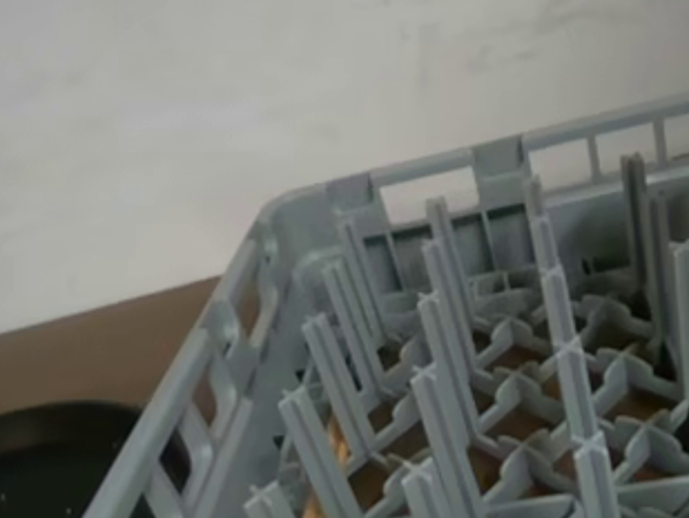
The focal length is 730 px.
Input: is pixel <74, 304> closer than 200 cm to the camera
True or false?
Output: true
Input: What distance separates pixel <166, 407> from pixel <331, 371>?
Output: about 8.3 cm
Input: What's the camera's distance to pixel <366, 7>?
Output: about 56.2 cm
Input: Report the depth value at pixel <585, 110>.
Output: about 57.6 cm
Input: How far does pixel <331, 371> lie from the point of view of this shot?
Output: about 34.2 cm
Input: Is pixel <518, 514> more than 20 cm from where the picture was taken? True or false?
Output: true
